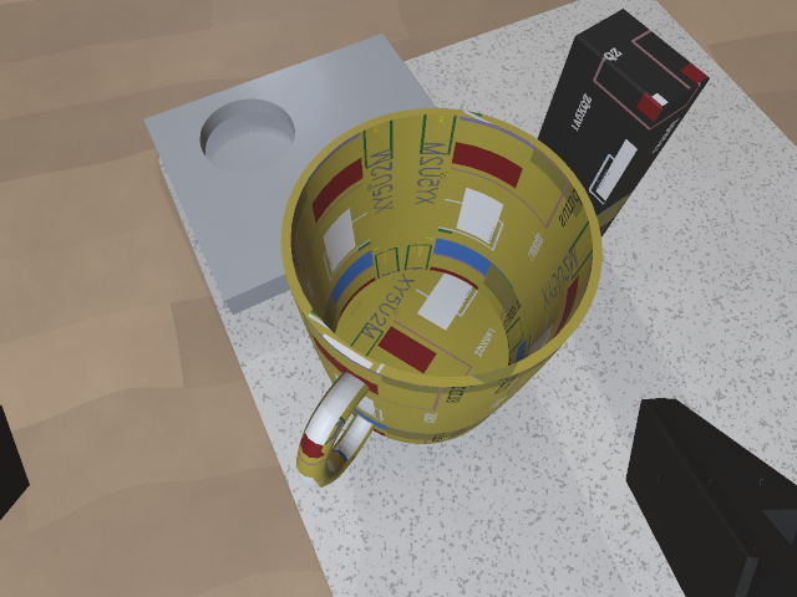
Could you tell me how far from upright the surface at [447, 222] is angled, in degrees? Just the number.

3

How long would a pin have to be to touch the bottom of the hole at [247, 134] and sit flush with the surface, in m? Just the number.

0.010

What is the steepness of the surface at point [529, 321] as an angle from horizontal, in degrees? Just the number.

87

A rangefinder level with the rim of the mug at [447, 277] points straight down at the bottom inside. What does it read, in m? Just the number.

0.107

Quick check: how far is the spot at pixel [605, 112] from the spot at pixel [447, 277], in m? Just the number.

0.109

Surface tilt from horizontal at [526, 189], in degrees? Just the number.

89

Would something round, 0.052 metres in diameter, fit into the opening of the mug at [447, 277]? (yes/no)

Yes.

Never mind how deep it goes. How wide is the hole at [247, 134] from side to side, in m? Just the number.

0.051

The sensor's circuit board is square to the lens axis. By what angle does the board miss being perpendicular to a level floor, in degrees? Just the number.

66

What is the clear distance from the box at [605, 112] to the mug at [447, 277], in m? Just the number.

0.041

